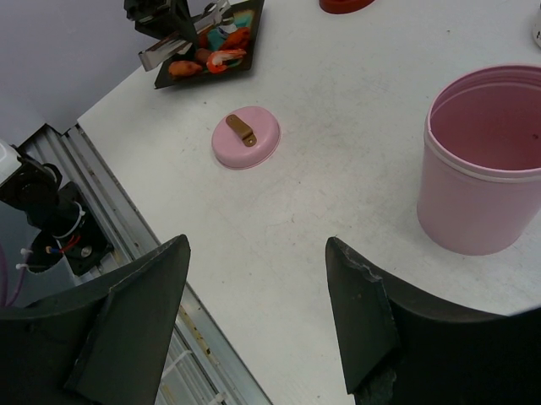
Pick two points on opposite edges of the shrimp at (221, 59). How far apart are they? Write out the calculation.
True size ≈ 5.8 cm
Edge pixels: (209, 68), (235, 50)
Size in the image = √((235 - 209)² + (68 - 50)²) = 32 px
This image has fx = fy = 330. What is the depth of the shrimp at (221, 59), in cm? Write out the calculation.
Distance = focal length · true size / size in the image = 330 · 5.8 / 32 = 59.8 cm
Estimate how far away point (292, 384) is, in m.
0.34
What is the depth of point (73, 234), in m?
0.53
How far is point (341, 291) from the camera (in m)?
0.12
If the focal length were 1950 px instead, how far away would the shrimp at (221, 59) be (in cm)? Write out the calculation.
Distance = focal length · true size / size in the image = 1950 · 5.8 / 32 = 353.4 cm
